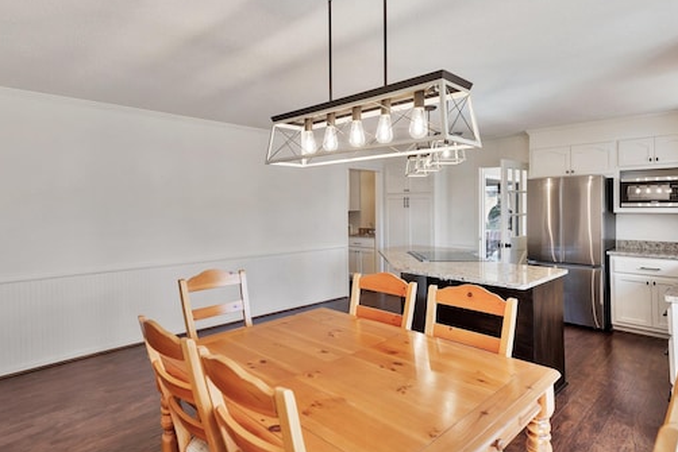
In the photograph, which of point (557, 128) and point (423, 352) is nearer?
point (423, 352)

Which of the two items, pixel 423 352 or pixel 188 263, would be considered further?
pixel 188 263

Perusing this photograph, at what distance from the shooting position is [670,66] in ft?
9.56

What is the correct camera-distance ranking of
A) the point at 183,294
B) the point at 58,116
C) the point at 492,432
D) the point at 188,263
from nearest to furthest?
the point at 492,432 < the point at 183,294 < the point at 58,116 < the point at 188,263

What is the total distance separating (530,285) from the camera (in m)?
2.63

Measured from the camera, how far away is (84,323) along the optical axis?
3716mm

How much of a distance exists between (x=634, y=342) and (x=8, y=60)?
5.78 meters

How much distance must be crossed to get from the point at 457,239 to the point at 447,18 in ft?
14.1

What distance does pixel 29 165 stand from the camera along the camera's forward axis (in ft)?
11.2

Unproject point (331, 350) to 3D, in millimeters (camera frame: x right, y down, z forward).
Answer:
(-34, 552, 1801)

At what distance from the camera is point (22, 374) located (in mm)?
3354

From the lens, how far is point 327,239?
590 cm

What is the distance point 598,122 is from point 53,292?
5.81 meters

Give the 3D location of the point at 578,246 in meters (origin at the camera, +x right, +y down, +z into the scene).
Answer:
(2.63, 0.22, 4.50)

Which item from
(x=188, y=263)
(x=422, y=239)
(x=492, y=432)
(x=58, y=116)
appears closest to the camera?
(x=492, y=432)

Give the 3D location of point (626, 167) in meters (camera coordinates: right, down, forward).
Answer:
(3.11, -0.63, 4.45)

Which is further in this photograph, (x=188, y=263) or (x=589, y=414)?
(x=188, y=263)

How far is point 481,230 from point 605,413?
334 centimetres

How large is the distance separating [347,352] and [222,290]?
328 cm

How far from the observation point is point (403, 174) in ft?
21.3

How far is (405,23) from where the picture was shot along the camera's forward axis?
2.23 meters

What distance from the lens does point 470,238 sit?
5961mm

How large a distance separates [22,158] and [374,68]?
3.02 m
